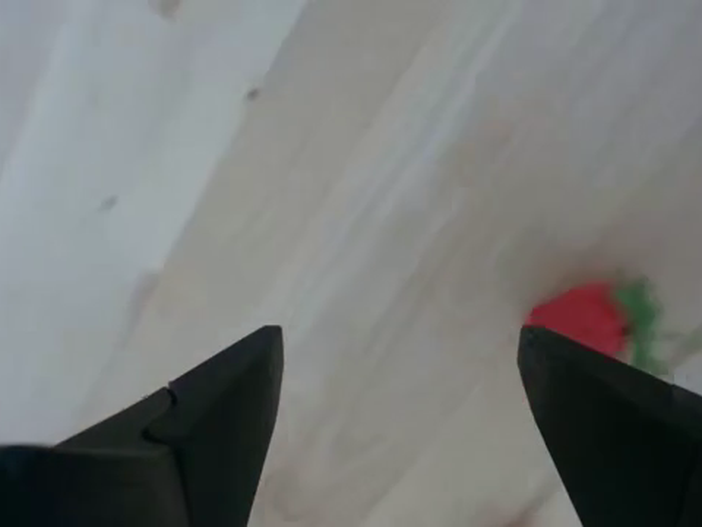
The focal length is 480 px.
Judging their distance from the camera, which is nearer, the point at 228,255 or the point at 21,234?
the point at 228,255

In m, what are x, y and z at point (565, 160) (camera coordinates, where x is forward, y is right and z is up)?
(0.172, 0.079, 0.038)

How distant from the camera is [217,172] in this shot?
0.674ft

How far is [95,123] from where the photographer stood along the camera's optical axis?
216 mm

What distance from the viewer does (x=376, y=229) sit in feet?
0.632

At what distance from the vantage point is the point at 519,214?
0.179m

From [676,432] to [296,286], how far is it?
160 millimetres

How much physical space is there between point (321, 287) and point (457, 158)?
7.6 cm

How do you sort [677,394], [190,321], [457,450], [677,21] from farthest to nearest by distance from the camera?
[190,321], [457,450], [677,21], [677,394]

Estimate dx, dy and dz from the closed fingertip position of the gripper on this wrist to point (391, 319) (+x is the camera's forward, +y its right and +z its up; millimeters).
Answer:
(88, 4, -3)

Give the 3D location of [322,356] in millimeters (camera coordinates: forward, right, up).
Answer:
(207, -12, -41)

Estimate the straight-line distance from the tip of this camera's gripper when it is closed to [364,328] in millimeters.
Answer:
92

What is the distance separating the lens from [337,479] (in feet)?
0.707

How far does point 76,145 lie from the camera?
0.722ft

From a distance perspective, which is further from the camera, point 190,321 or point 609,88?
point 190,321

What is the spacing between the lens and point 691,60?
0.157 metres

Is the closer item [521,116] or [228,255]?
[521,116]

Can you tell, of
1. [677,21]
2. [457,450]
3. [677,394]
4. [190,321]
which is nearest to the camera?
[677,394]

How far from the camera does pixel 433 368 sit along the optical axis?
0.196 meters

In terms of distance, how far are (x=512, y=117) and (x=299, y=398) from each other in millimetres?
147

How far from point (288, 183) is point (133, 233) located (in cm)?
8.0

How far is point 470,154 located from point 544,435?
0.115m

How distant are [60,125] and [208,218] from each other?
3.32 inches

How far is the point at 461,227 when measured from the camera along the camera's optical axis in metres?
0.184

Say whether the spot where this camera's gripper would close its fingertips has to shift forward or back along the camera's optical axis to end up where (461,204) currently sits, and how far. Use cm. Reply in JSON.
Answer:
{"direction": "forward", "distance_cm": 7.4}

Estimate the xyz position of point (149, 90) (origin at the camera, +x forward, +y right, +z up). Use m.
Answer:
(0.207, -0.087, 0.075)

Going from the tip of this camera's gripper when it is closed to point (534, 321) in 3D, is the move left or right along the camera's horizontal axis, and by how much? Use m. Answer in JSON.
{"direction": "right", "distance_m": 0.059}
